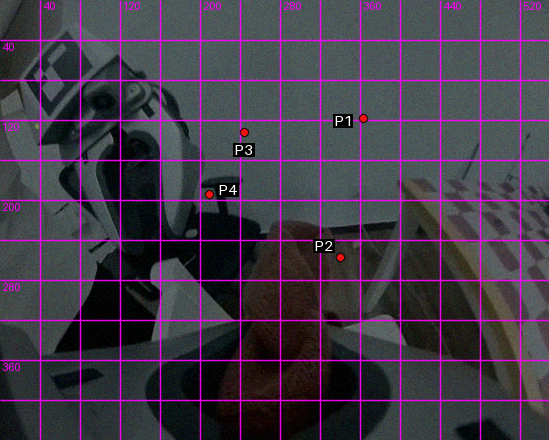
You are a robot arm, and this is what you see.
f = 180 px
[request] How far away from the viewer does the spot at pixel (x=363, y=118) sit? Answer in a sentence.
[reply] It's about 842 mm away.
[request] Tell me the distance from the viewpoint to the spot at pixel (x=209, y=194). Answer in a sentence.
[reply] That's 1088 mm.
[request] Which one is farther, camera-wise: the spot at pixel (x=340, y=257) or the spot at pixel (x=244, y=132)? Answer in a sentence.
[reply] I'd go with the spot at pixel (x=340, y=257).
